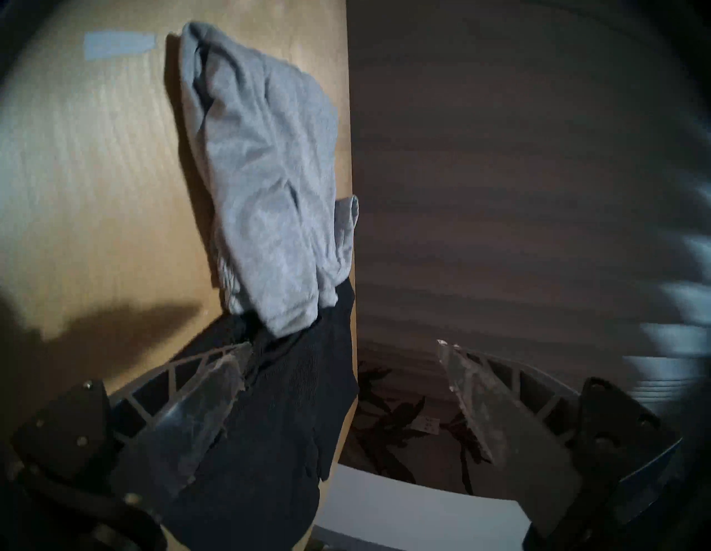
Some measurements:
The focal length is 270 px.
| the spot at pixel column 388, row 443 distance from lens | 124.4 centimeters |
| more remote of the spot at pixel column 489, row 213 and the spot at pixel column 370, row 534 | the spot at pixel column 489, row 213 |
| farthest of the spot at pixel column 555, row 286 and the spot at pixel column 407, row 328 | the spot at pixel column 407, row 328 |
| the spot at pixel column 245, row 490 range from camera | 21.5 centimeters |
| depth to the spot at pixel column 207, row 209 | 17.7 centimeters |
